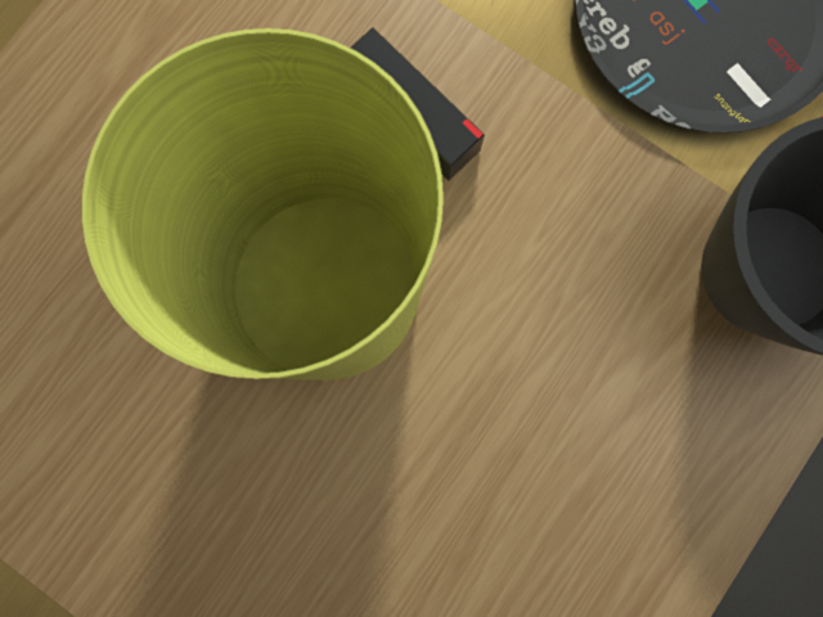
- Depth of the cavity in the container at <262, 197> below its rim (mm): 142
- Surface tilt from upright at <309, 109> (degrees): 2
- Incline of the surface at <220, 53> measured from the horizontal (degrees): 88
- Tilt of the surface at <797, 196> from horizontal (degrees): 75
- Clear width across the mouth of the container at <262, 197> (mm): 93
